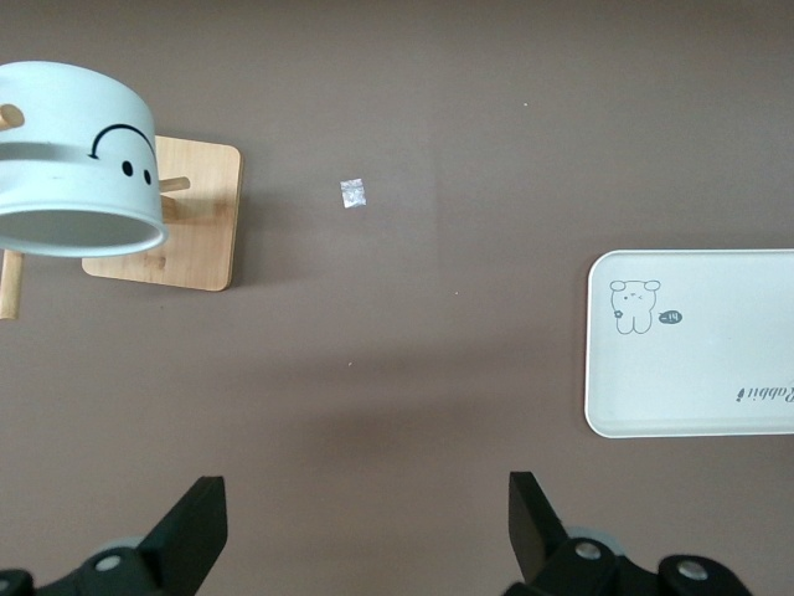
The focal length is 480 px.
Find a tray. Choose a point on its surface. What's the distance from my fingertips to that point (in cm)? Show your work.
Where the fingertips would meet: pixel (370, 485), depth ≈ 16.4 cm
Tray: pixel (690, 328), depth ≈ 56.3 cm
Forward = object depth − fingertip depth = 56.3 − 16.4 = 39.9 cm
Right of the fingertips ≈ 35.2 cm
Down from the fingertips ≈ -3.3 cm
Straight-line distance = √(forward² + right² + down²) = √(39.9² + 35.2² + (-3.3)²) = 53.3 cm
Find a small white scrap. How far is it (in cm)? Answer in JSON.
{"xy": [354, 198], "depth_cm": 54.2}
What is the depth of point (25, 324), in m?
0.543
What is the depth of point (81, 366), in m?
0.549
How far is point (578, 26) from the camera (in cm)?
53.2
